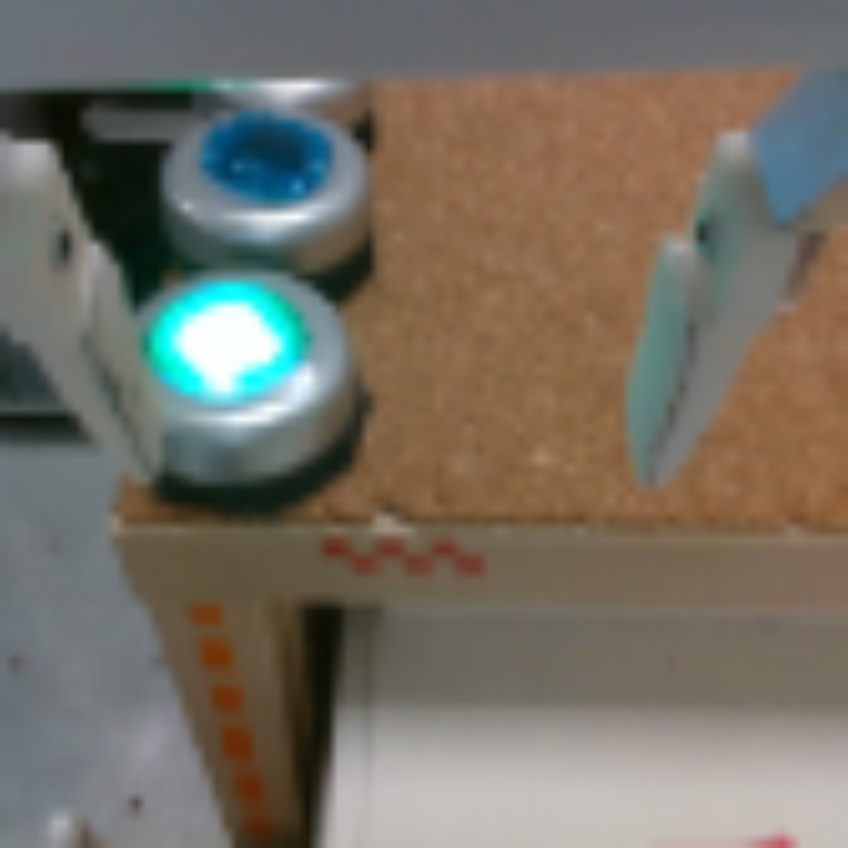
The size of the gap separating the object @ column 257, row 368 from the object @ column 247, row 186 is 0.018 meters.
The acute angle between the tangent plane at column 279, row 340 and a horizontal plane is 14 deg.
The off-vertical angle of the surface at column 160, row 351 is 72 deg.
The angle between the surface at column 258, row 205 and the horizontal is 11 deg.
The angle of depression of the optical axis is 49 deg.
